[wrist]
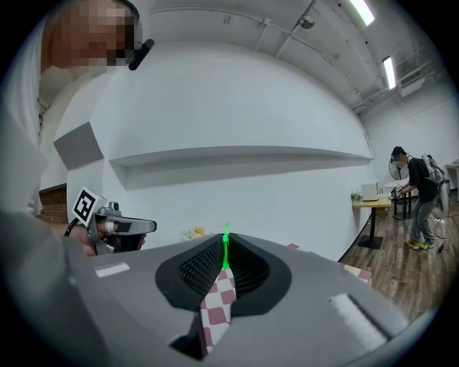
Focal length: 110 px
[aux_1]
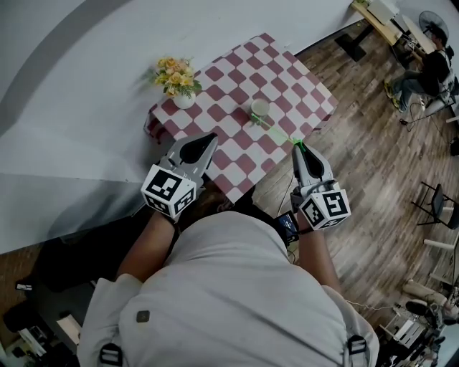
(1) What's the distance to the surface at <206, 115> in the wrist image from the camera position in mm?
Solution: 554
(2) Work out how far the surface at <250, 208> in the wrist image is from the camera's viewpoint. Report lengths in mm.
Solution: 707
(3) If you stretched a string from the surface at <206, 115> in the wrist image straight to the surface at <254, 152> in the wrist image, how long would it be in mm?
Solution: 378
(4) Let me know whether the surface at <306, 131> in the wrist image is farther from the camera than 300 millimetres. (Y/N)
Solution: Y
